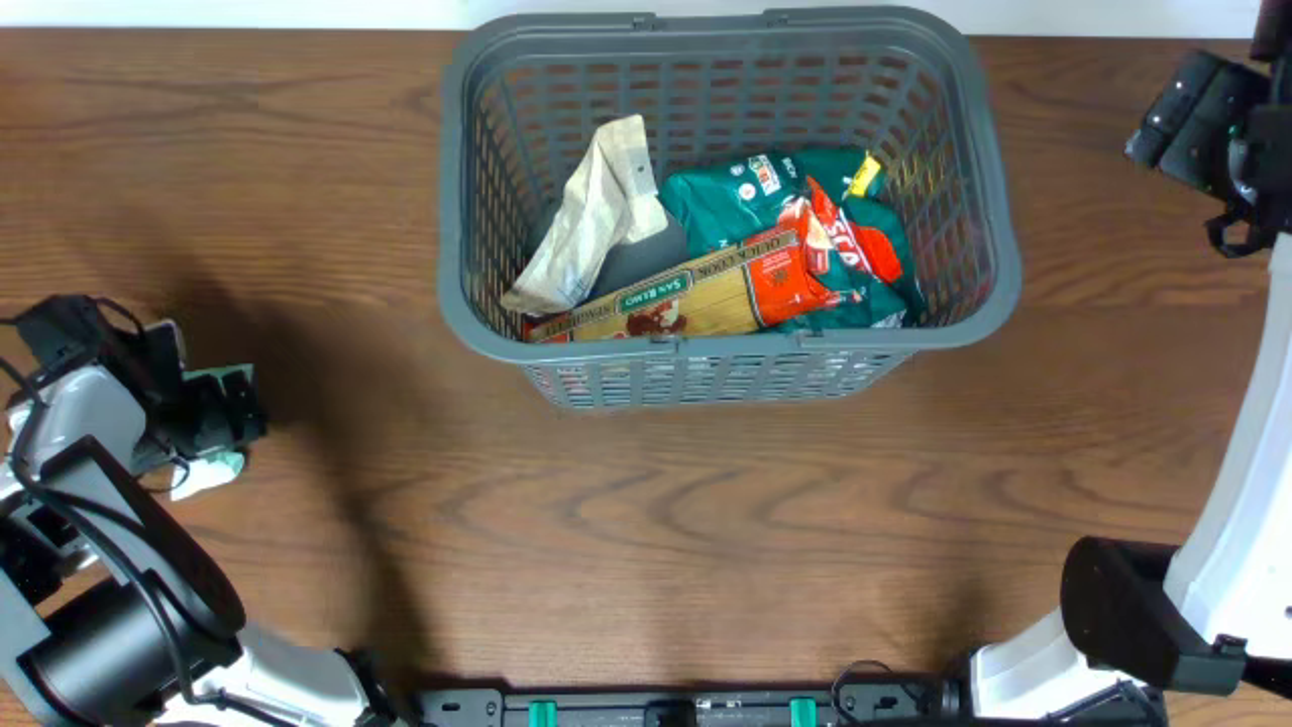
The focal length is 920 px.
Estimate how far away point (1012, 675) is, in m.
0.632
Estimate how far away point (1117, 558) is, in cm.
47.3
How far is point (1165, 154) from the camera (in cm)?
51.9
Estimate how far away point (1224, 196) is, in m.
0.509
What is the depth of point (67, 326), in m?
0.695
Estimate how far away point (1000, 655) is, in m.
0.656
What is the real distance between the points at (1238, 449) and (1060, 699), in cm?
24.7
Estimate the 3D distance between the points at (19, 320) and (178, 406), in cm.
13.1
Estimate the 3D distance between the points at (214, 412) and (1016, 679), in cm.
68.3
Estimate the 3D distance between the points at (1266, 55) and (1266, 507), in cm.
20.0
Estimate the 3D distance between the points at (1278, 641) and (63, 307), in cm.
79.2
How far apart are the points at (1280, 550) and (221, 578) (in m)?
0.518
